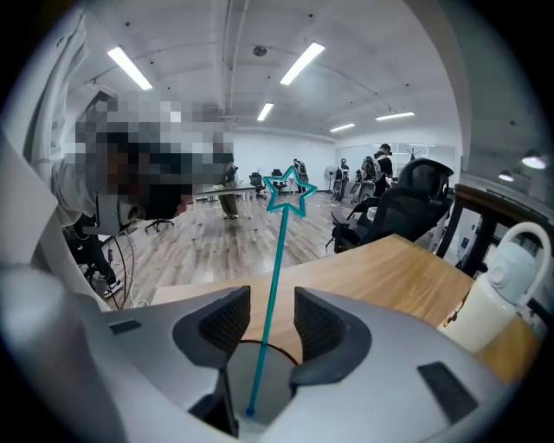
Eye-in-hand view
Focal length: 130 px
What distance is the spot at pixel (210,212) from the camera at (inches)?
128.7

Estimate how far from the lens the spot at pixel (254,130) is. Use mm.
4409

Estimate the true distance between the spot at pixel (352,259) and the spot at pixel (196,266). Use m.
1.614

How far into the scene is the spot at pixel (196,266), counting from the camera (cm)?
137.4

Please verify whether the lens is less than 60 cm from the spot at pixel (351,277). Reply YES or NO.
YES

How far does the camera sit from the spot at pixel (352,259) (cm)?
31.4

